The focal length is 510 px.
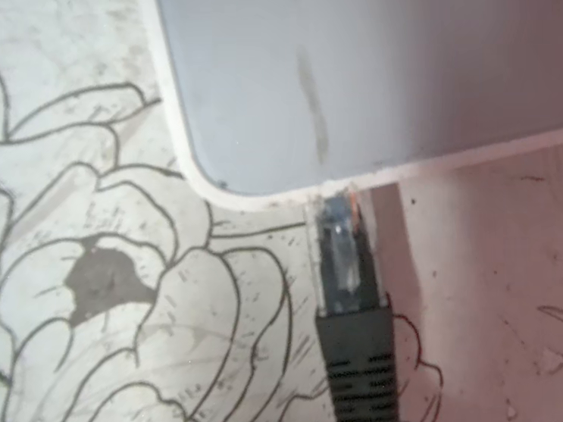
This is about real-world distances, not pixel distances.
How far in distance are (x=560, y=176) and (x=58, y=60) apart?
0.099 metres

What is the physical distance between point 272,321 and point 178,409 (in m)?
0.025

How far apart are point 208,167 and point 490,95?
43 millimetres

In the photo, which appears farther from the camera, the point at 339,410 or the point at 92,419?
the point at 92,419

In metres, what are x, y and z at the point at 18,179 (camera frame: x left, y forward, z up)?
(0.046, 0.102, 0.006)

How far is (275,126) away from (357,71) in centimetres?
1.4

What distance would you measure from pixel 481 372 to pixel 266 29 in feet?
0.270

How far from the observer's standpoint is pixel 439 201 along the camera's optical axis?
3.99 inches

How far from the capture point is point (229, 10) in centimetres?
7.2

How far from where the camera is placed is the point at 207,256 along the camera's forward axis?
104mm

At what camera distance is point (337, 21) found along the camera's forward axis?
71 millimetres

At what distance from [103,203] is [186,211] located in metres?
0.015

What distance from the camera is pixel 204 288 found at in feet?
0.347

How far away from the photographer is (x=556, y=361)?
10.9 cm

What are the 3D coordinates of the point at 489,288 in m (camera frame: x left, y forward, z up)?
(-0.045, 0.106, -0.016)

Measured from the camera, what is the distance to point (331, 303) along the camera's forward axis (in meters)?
0.087

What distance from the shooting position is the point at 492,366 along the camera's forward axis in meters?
0.109

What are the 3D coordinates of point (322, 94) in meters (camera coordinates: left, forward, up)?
(-0.006, 0.074, 0.016)

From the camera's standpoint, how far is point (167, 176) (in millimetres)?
101

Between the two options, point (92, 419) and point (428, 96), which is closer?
point (428, 96)

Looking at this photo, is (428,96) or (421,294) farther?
(421,294)
